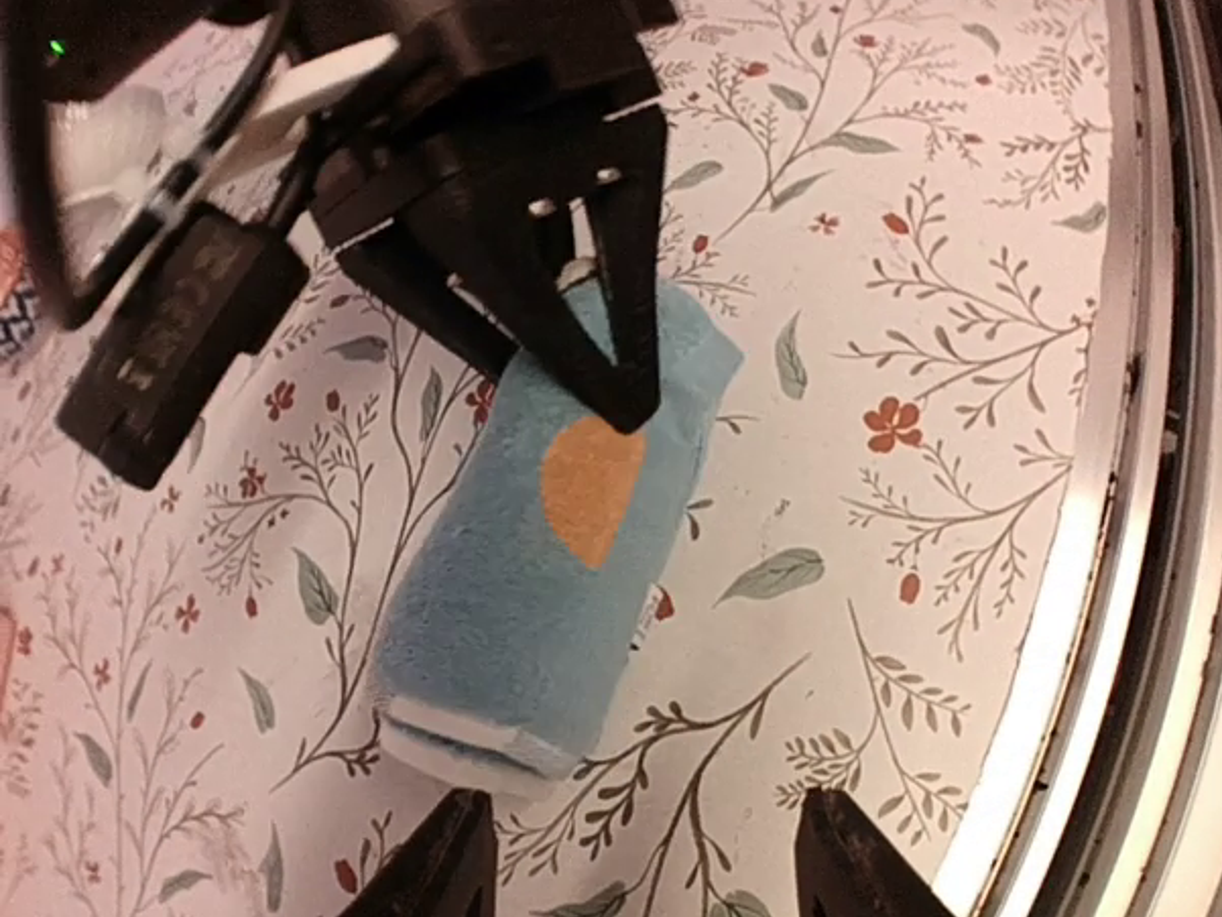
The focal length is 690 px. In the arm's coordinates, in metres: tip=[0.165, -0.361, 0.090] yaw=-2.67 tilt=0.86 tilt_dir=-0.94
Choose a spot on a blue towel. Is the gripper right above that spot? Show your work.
Blue towel: pixel (513, 615)
Going straight down, the gripper lands at: (705, 790)
Gap right in the picture ≈ -0.032 m
Gap up in the picture ≈ 0.038 m
Picture right, in the arm's axes = (cos(yaw), sin(yaw)) = (cos(-2.67), sin(-2.67)) = (-0.891, -0.454)
Picture up, in the arm's axes = (-sin(yaw), cos(yaw)) = (0.454, -0.891)
Move = gap right × picture right + gap up × picture up = -0.032 × (-0.891, -0.454) + 0.038 × (0.454, -0.891) = (0.046, -0.019) m
Target = tip + move = (0.165, -0.361) + (0.046, -0.019) = (0.211, -0.380) m
Distance to move = √(0.046² + (-0.019)²) = 0.050 m
Lined up (within 0.02 m)? 0.050 ≥ 0.02, so no
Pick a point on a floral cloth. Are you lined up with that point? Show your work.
Floral cloth: pixel (887, 196)
Going straight down, the gripper lands at: (705, 790)
Gap right in the picture ≈ 0.075 m
Gap up in the picture ≈ 0.193 m
Picture right, in the arm's axes = (cos(yaw), sin(yaw)) = (cos(-2.67), sin(-2.67)) = (-0.891, -0.454)
Picture up, in the arm's axes = (-sin(yaw), cos(yaw)) = (0.454, -0.891)
Move = gap right × picture right + gap up × picture up = 0.075 × (-0.891, -0.454) + 0.193 × (0.454, -0.891) = (0.021, -0.206) m
Target = tip + move = (0.165, -0.361) + (0.021, -0.206) = (0.186, -0.567) m
Distance to move = √(0.021² + (-0.206)²) = 0.207 m
Lined up (within 0.02 m)? 0.207 ≥ 0.02, so no
